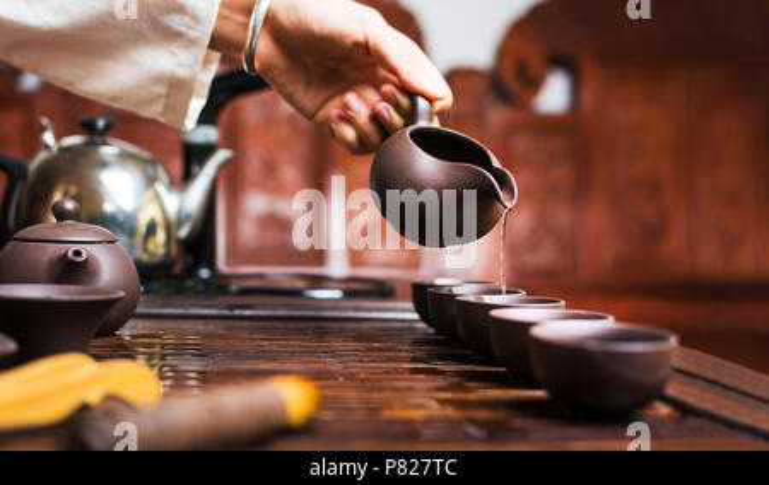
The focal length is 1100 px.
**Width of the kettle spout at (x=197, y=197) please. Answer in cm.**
Best guess: 3.1 centimeters.

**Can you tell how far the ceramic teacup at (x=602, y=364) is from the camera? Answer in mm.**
Roughly 489 millimeters.

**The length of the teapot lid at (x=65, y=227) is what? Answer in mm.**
About 59 millimeters, I think.

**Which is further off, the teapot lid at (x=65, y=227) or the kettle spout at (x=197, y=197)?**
The kettle spout lies farther out.

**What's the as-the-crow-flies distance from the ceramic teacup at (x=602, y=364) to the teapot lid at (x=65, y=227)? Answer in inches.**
Approximately 13.3 inches.

